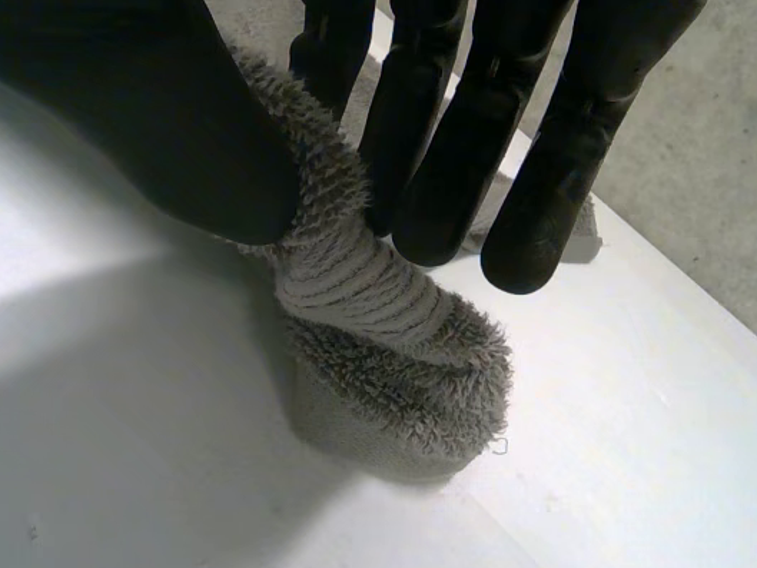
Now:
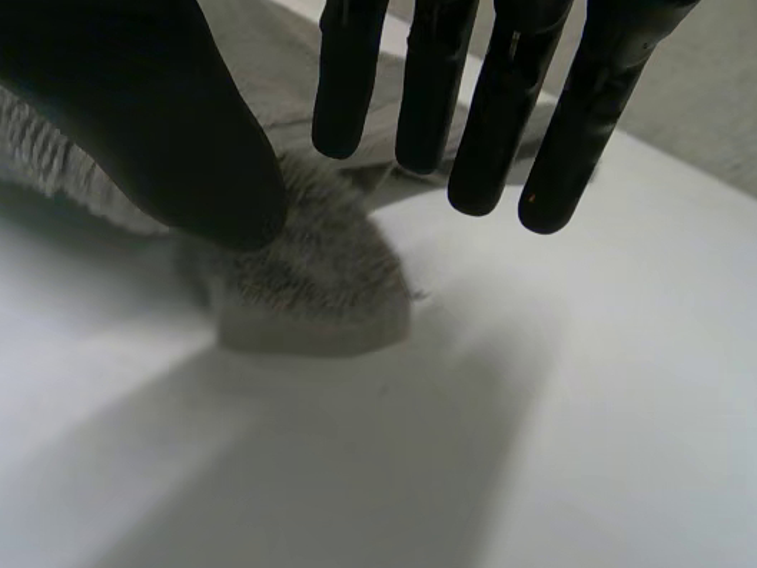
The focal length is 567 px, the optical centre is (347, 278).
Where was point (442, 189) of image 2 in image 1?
[471, 256]
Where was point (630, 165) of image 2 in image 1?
[613, 243]
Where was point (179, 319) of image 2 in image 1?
[260, 399]
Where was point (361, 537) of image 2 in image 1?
out of view
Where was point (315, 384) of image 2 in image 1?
[386, 486]
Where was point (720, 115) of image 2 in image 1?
[693, 209]
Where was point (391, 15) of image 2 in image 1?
hidden
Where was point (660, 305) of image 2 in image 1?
[649, 408]
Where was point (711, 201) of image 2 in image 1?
[676, 291]
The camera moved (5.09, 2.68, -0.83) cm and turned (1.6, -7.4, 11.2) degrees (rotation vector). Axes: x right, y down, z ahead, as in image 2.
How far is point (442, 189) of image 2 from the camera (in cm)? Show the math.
Match in image 1: (471, 256)
Lens distortion: small
With the camera's turn undone = (471, 256) rotated by (-1.6, 7.4, -11.2) degrees = (544, 239)
Parallax in x = 544 − 442 = 102 px
Pixels from centre = 544 − 347 = 197 px
Depth = (focal length × move right − pixels from centre × move ahead) / parallax = (567 × 5.09 − 197 × (-0.83)) / 102 = (2886.03 − (-163.51)) / 102 = 3049.54 / 102 = 29.9 cm
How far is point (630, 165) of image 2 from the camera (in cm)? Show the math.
Match in image 1: (613, 243)
Lens distortion: small
With the camera's turn undone = (613, 243) rotated by (-1.6, 7.4, -11.2) degrees = (696, 195)
Parallax in x = 696 − 630 = 66 px
Pixels from centre = 696 − 347 = 349 px
Depth = (focal length × move right − pixels from centre × move ahead) / parallax = (567 × 5.09 − 349 × (-0.83)) / 66 = (2886.03 − (-289.67)) / 66 = 3175.7 / 66 = 48.1 cm
